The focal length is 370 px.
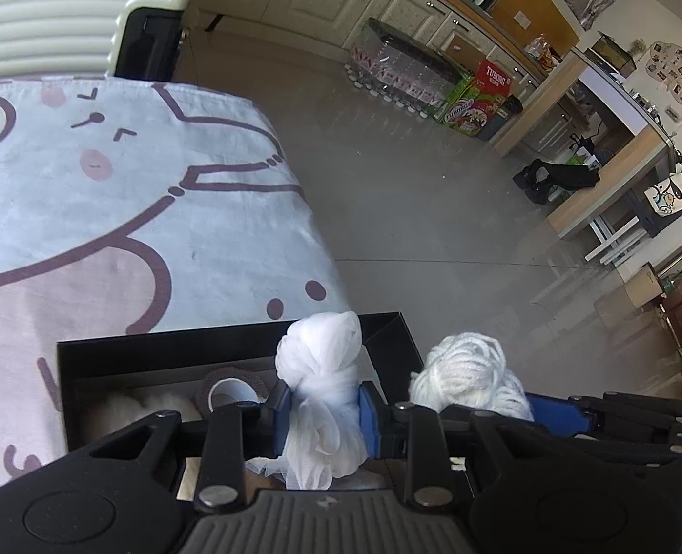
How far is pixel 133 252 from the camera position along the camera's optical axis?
235 millimetres

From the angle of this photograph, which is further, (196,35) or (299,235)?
(196,35)

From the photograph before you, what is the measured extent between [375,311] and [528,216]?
1116 millimetres

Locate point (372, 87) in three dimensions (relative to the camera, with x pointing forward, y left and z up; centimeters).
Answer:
(120.2, -11.9, 69.6)

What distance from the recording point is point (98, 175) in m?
0.255

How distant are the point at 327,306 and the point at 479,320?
0.529 meters

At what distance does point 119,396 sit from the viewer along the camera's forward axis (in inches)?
6.19

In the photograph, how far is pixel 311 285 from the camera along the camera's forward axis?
12.10 inches

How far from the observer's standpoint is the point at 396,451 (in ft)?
0.326

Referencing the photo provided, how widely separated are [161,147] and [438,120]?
1.364 meters

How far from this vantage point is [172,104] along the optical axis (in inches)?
13.88

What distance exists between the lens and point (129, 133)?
11.80 inches

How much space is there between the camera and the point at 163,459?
6.9 centimetres

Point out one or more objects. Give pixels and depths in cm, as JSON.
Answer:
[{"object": "black box", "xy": [171, 349], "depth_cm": 16.2}]

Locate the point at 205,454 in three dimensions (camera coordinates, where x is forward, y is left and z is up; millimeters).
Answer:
(70, 30, -39)

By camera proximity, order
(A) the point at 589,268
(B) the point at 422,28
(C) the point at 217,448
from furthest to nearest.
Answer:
1. (A) the point at 589,268
2. (B) the point at 422,28
3. (C) the point at 217,448

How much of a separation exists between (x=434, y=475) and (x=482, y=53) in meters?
1.864

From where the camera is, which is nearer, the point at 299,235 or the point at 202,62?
the point at 299,235
